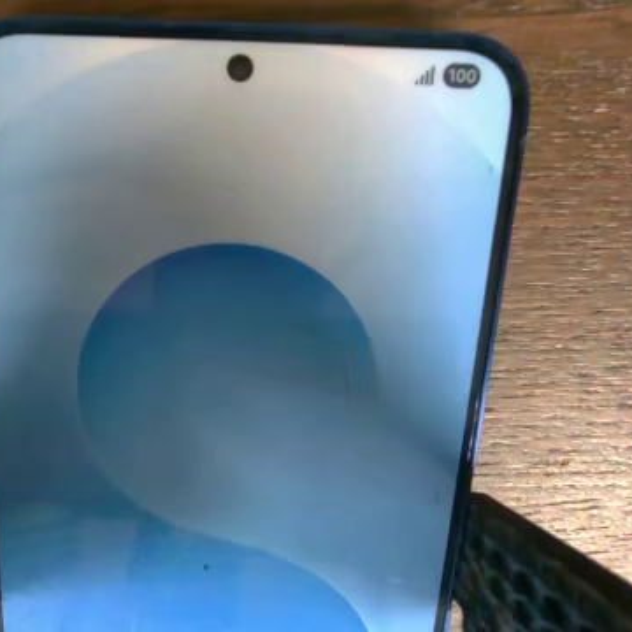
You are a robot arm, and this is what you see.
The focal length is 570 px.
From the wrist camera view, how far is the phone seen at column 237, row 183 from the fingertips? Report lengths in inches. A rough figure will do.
2 inches.
